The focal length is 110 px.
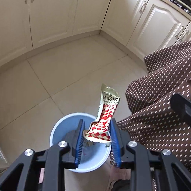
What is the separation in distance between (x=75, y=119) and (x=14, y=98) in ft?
1.74

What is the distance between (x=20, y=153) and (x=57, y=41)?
0.99m

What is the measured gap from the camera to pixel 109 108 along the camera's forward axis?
0.444 feet

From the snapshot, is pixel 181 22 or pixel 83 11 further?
pixel 83 11

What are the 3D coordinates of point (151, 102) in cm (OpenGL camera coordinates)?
(17.3, -2.3, -32.0)

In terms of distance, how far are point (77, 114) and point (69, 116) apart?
36mm

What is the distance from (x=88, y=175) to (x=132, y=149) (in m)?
0.63

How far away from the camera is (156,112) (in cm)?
22.8

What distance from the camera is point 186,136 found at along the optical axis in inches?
6.33

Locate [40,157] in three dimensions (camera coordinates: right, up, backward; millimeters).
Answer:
(-40, -45, -66)

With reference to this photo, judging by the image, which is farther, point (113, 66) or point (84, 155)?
point (113, 66)

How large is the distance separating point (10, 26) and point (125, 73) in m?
1.07

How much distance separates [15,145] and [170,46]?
0.94m

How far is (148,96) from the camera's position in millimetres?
334

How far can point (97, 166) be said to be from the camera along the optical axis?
1.221 feet

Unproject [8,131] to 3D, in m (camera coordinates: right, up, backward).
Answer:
(-0.558, -0.232, -0.545)

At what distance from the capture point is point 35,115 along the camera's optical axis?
652 mm

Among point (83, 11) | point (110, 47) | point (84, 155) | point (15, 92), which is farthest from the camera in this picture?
point (110, 47)

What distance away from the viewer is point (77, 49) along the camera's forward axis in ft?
3.48

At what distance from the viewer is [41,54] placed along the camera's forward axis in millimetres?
918

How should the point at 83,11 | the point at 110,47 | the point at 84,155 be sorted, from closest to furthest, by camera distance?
the point at 84,155 → the point at 83,11 → the point at 110,47

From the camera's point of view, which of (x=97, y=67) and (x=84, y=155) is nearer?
(x=84, y=155)

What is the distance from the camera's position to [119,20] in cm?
100.8
